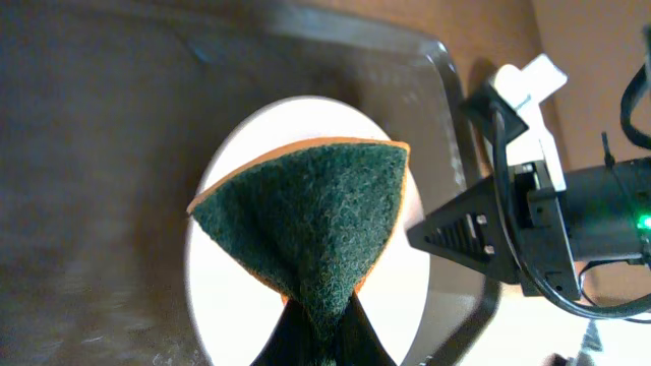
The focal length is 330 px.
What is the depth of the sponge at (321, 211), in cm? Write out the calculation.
Real size ≈ 5.2 cm
Edge pixels: (256, 278), (391, 141)
Size in pixels = √((391 − 256)² + (278 − 141)²) = 192 px
Depth = focal length × real size ÷ size in pixels = 330 × 5.2 ÷ 192 = 8.9 cm
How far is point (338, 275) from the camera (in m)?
0.083
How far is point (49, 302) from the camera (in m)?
0.128
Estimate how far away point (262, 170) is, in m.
0.085
